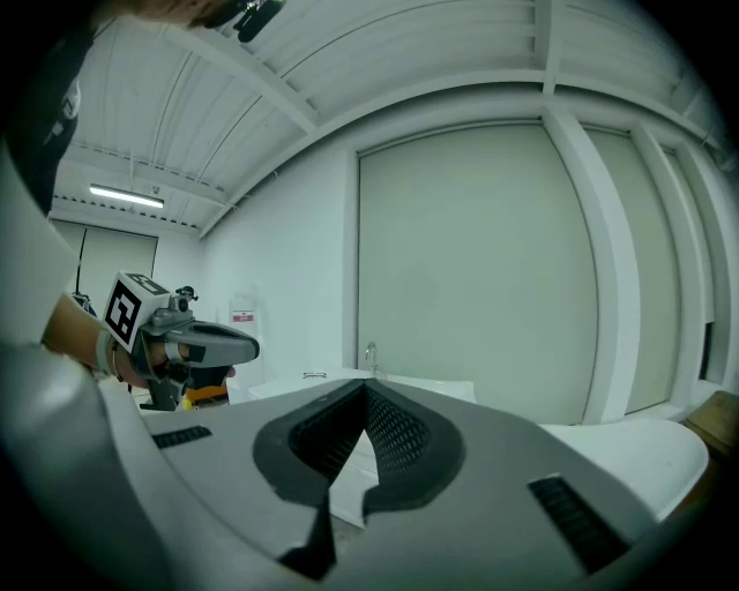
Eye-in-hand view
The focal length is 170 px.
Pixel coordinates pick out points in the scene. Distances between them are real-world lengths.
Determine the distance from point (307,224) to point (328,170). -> They're about 1.7 feet apart.
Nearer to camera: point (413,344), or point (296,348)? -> Point (413,344) is closer.
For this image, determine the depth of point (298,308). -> Estimated at 4.3 feet.
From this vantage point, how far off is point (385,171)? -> Roughly 4.0 feet.
